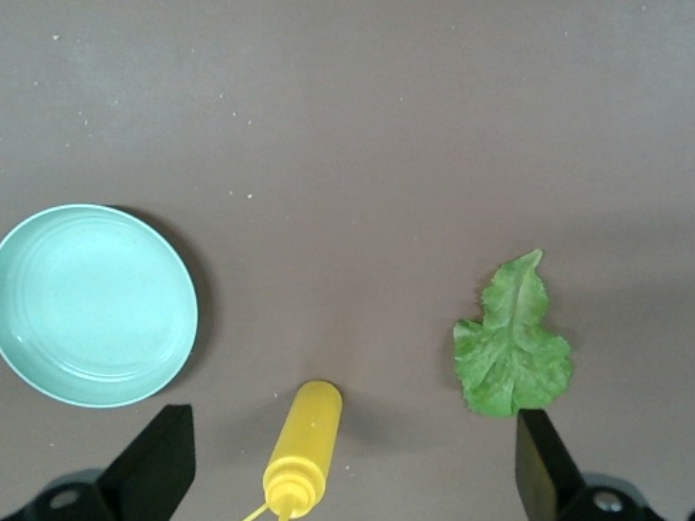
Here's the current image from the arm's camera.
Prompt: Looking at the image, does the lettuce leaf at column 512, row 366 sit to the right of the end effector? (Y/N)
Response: Y

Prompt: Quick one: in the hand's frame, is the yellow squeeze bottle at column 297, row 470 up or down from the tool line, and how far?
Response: 15.5 cm down

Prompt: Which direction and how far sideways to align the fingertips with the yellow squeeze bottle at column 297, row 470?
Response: 6.2 cm to the left

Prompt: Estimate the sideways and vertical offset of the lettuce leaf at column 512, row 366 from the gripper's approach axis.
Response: 12.7 cm to the right, 12.6 cm down

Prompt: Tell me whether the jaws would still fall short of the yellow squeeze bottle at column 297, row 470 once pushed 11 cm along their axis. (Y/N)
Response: Y

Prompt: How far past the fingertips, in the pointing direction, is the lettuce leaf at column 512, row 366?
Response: 36.0 cm

